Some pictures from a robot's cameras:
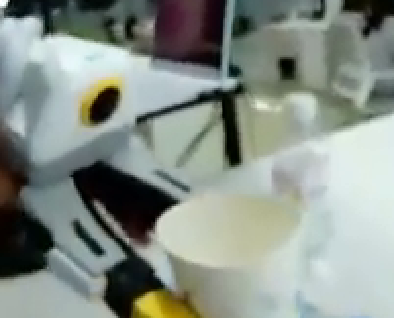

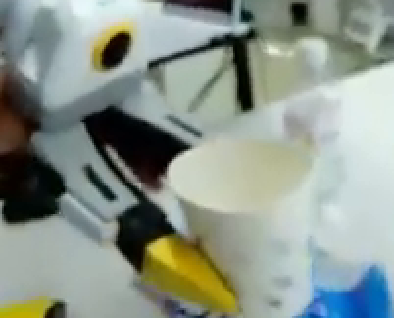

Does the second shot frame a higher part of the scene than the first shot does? no
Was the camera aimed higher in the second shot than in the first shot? no
